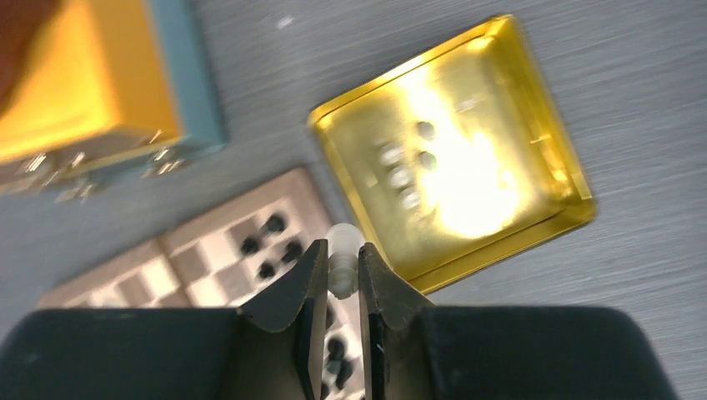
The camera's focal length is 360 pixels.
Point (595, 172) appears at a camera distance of 31.3 cm.
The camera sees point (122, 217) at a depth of 35.4 cm.
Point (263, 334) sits 4.3 cm from the camera.
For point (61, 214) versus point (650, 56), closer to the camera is point (650, 56).
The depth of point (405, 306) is 7.9 cm.
